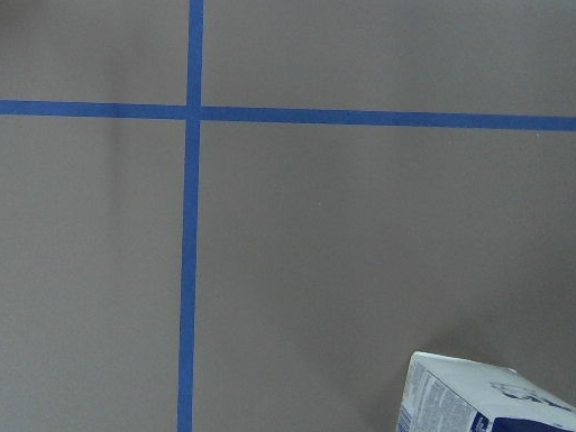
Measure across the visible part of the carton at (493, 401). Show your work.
Physical span ≈ 9.6 cm
Opposite edges: (402, 401), (565, 401)
Span in pixels = 565 − 402 = 163 px
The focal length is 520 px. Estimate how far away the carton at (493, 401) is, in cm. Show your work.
Depth = focal length × physical span ÷ span in pixels = 520 × 9.6 ÷ 163 = 30.6 cm
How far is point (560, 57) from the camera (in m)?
0.37
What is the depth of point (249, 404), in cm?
36.2
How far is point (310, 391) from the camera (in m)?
0.36
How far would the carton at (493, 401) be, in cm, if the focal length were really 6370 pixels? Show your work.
Depth = focal length × physical span ÷ span in pixels = 6370 × 9.6 ÷ 163 = 375.2 cm
